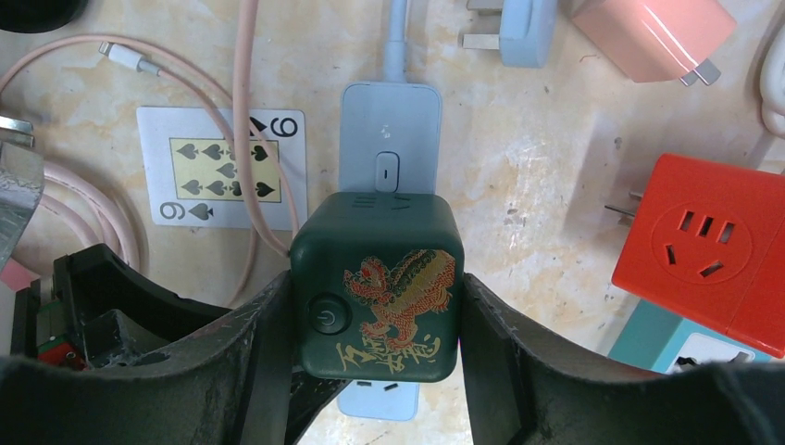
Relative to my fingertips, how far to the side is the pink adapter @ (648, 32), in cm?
9.8 to the right
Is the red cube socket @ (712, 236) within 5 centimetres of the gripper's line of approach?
No
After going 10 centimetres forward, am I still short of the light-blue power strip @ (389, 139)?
No
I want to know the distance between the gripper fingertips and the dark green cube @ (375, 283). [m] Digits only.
0.025
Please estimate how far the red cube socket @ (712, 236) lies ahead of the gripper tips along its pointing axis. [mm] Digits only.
9
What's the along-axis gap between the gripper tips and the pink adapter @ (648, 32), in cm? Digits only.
6.7
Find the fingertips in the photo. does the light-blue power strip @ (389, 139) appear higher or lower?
Higher
